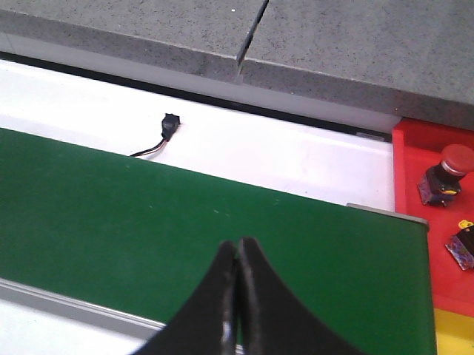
[request] If the red tray at <415, 158> slid sideways at a constant speed, which way, right or left, would get it out of the photo sooner?
[reply] Right
[request] Is the yellow tray at <453, 330> more or less of a hazard to an arm working on the right side of the view than to one on the left?
[reply] More
[request] If the red tray at <415, 158> were slid sideways to the farther side edge of the photo, which edge would it reach, right or left?
[reply] Left
